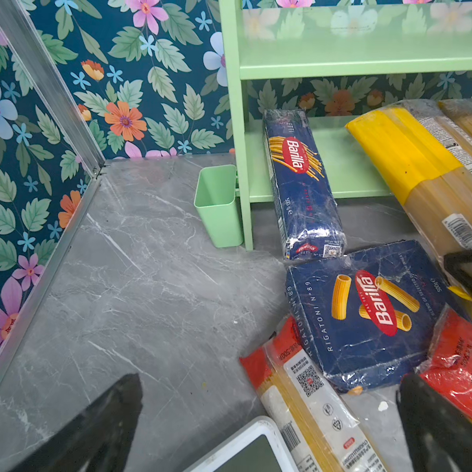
<question>I'd like the distance from the camera to the long Barilla spaghetti box at (312, 233). Answer in mm. Just the number.</question>
<answer>272</answer>
<question>Current distance from fingertips to the wide Barilla box at (369, 299) (mm)? Just the number.</question>
<answer>272</answer>
<question>L/R offset to the long Barilla spaghetti box at (312, 233) from the tips (mm)?</question>
<answer>right 44</answer>
